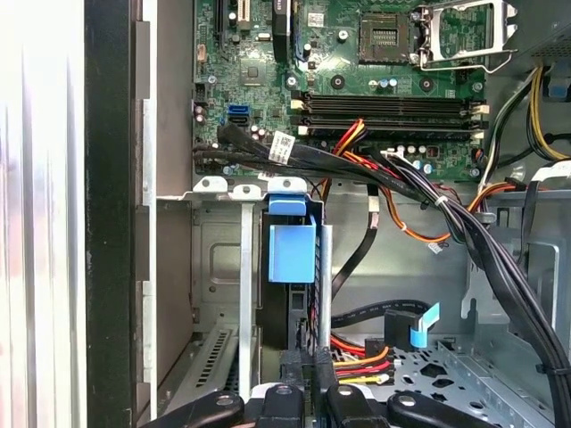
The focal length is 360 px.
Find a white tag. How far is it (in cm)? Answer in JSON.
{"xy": [282, 143], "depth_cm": 22.3}
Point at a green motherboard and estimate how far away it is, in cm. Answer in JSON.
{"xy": [351, 46], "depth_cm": 29.5}
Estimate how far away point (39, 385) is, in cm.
32.4
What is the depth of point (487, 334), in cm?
29.2
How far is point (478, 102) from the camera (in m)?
0.288
